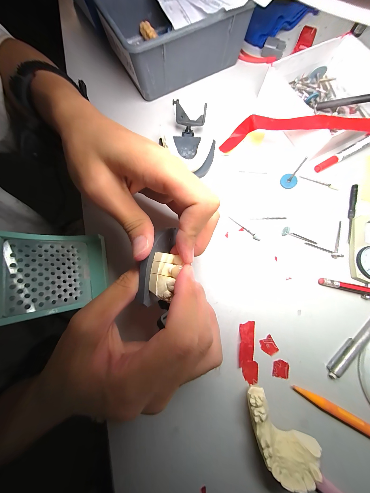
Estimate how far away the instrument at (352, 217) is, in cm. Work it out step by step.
Opposite edges: (354, 184), (348, 243)
Actual size ~ 7.1 cm
Size in the image = sqrt((354 - 348)**2 + (243 - 184)**2) = 59 px
Focal length ~ 170 px
Distance = focal length * actual size / size in the image = 170 * 7.1 / 59 = 20.5 cm
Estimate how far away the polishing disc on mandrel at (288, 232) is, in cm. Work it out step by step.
Opposite edges: (281, 233), (317, 243)
Actual size ~ 4.3 cm
Size in the image = sqrt((317 - 281)**2 + (243 - 233)**2) = 37 px
Distance = focal length * actual size / size in the image = 170 * 4.3 / 37 = 19.8 cm
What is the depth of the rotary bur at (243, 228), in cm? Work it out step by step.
Opposite edges: (228, 216), (259, 241)
Actual size ~ 4.7 cm
Size in the image = sqrt((259 - 228)**2 + (241 - 216)**2) = 40 px
Distance = focal length * actual size / size in the image = 170 * 4.7 / 40 = 20.0 cm
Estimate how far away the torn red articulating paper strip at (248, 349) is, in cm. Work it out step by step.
Opposite edges: (244, 323), (249, 385)
Actual size ~ 6.3 cm
Size in the image = sqrt((249 - 244)**2 + (385 - 323)**2) = 62 px
Distance = focal length * actual size / size in the image = 170 * 6.3 / 62 = 17.3 cm
